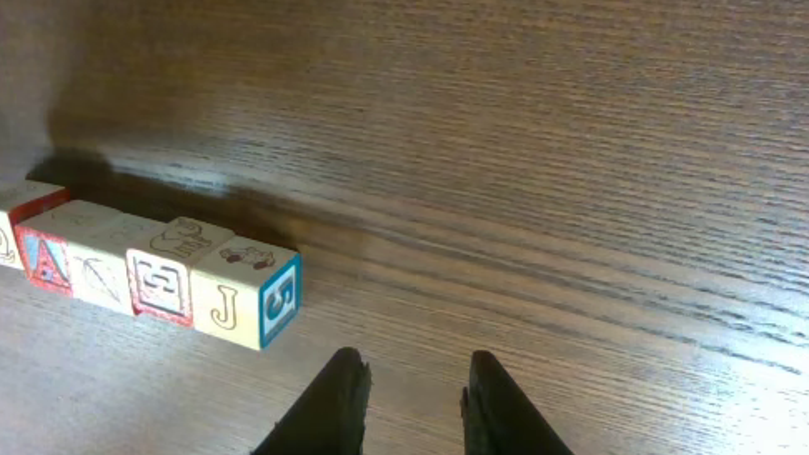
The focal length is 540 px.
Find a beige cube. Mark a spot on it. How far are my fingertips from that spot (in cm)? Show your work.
Where the fingertips would meet: at (410, 377), depth: about 9.5 cm
Beige cube: at (247, 274), depth: about 20.1 cm
Forward = object depth - fingertip depth = 20.1 - 9.5 = 10.6 cm
Right of the fingertips: about -6.1 cm
Down from the fingertips: about 0.1 cm
Total distance = sqrt(forward^2 + right^2 + down^2) = sqrt(10.6^2 + (-6.1)^2 + 0.1^2) = 12.2 cm
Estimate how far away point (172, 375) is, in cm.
27.6
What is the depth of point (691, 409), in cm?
18.6
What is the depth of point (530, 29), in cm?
16.2
